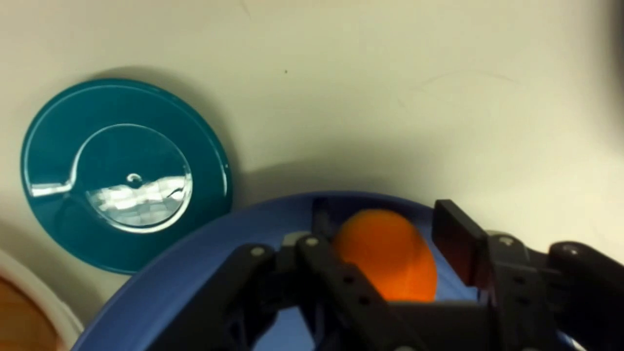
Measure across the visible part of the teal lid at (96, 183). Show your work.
Actual size ≈ 9.8 cm
Opposite edges: (39, 221), (200, 115)
Size in the image = √((200 − 39)² + (221 − 115)²) = 193 px
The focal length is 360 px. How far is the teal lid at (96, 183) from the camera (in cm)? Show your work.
Depth = focal length × actual size / size in the image = 360 × 9.8 / 193 = 18.3 cm
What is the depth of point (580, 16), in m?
0.18
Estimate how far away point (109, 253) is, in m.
0.19
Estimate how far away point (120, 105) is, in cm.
17.2
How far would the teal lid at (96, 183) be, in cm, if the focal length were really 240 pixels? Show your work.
Depth = focal length × actual size / size in the image = 240 × 9.8 / 193 = 12.2 cm
